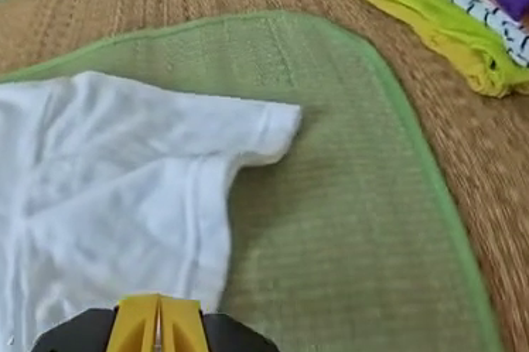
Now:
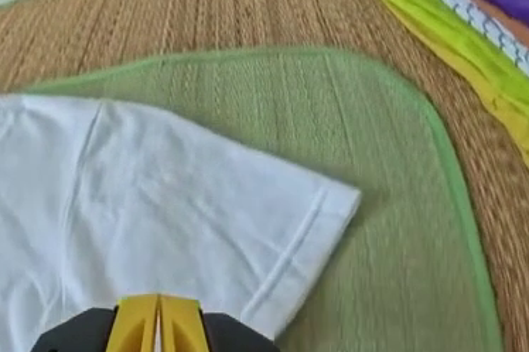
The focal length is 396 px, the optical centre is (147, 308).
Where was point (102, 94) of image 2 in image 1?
[59, 74]
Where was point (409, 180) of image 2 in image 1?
[354, 108]
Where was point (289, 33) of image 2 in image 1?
[233, 4]
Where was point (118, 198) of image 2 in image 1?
[75, 152]
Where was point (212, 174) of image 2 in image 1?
[164, 125]
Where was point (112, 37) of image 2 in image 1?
[68, 28]
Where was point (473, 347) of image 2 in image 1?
[439, 245]
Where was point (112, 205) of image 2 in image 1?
[70, 159]
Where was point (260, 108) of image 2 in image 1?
[207, 66]
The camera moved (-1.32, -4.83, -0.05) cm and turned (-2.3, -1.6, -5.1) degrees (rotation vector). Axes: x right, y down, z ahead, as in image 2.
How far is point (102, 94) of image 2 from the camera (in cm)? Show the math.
Same point in image 1: (59, 74)
Lens distortion: too large to triangulate
Depth ~ 33.8 cm
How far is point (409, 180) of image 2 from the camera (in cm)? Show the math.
Same point in image 1: (354, 108)
Lens distortion: too large to triangulate
Depth ~ 22.3 cm
